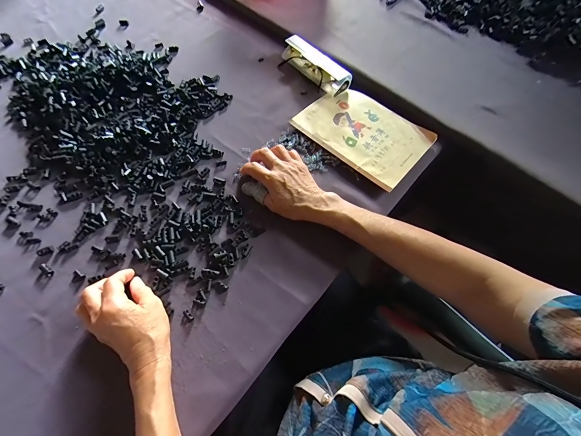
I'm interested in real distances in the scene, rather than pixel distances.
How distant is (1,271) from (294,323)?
0.396m

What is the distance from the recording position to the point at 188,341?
34.4 cm

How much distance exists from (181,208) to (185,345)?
188 millimetres

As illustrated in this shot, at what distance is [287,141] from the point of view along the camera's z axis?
47.7 cm

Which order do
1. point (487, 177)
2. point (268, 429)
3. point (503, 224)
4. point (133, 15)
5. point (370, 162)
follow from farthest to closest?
point (133, 15), point (503, 224), point (487, 177), point (370, 162), point (268, 429)

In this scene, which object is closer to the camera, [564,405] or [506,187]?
[564,405]

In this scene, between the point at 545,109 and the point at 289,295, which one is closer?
the point at 289,295

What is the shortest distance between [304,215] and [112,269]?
27.1 cm

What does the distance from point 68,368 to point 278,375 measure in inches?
10.18

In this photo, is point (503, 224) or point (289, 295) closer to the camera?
point (289, 295)

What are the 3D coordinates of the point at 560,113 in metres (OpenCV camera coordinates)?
(0.571, -0.220, 0.590)

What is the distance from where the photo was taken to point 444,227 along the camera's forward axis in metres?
0.680

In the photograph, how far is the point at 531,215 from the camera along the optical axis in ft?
1.649

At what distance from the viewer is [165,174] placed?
43.8 centimetres

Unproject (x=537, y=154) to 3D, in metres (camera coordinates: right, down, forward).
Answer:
(0.595, -0.153, 0.670)

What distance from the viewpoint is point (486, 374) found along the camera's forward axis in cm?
26.8

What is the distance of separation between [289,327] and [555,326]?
0.858 feet

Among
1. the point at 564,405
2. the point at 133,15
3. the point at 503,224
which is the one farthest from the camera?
the point at 133,15

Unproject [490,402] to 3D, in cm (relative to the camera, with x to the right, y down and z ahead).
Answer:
(16.0, 14.7, 22.3)

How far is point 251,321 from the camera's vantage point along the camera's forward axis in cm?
35.5

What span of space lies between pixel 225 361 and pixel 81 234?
272mm

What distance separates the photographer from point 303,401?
339mm

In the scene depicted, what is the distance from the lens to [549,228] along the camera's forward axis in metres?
0.496
